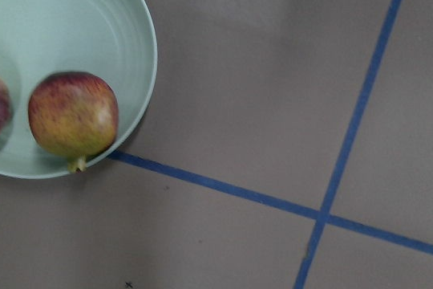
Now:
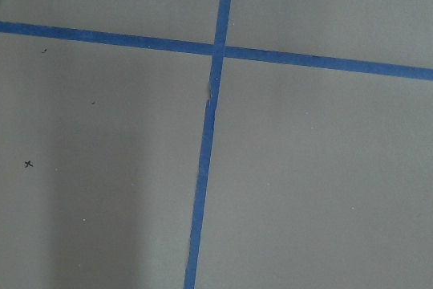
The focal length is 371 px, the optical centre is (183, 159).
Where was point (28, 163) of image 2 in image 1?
[129, 284]
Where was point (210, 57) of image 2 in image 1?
[314, 221]
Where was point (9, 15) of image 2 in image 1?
[140, 151]
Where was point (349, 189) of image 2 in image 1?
out of view
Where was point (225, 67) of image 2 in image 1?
[325, 232]
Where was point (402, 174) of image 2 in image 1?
out of view
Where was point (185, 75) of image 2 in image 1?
[288, 233]
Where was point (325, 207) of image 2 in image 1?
out of view
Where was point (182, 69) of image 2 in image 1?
[287, 227]
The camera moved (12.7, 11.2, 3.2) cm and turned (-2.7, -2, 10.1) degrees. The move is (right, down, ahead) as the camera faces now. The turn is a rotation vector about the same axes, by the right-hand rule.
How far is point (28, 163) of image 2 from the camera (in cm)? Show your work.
In image 1: (129, 284)
Lens distortion: small
With the camera's turn undone = (129, 284) rotated by (2.7, 2, -10.1) degrees = (164, 271)
Disparity in x = 164 − 28 = 136 px
Pixels from centre = 164 − 183 = -19 px
Depth = (focal length × move right − pixels from centre × move ahead) ÷ disparity = (371 × 12.7 − (-19) × 3.2) ÷ 136 = (4711.7 − (-60.8)) ÷ 136 = 4772.5 ÷ 136 = 35.1 cm
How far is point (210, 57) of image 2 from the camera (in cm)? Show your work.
In image 1: (314, 221)
Lens distortion: small
With the camera's turn undone = (314, 221) rotated by (2.7, 2, -10.1) degrees = (335, 179)
Disparity in x = 335 − 210 = 125 px
Pixels from centre = 335 − 183 = 152 px
Depth = (focal length × move right − pixels from centre × move ahead) ÷ disparity = (371 × 12.7 − 152 × 3.2) ÷ 125 = (4711.7 − 486.4) ÷ 125 = 4225.3 ÷ 125 = 33.8 cm
